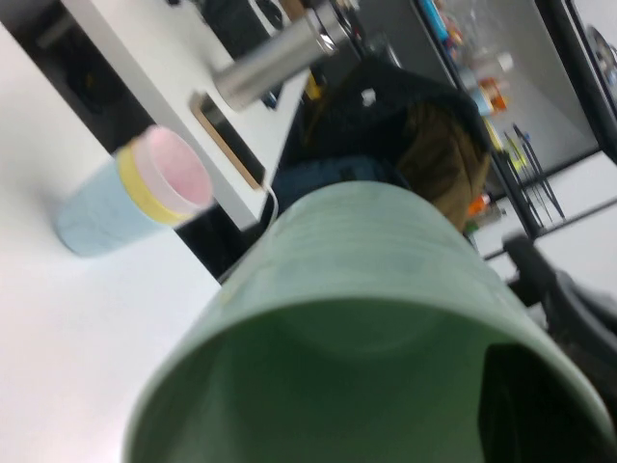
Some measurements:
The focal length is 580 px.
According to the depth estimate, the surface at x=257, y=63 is ninety-nine centimetres from the camera.
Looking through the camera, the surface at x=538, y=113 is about two hundred fifty-seven centimetres away.
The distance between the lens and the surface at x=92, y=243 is forty-nine centimetres.
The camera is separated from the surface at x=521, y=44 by two hundred forty-seven centimetres.
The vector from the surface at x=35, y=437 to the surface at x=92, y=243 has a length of sixteen centimetres.
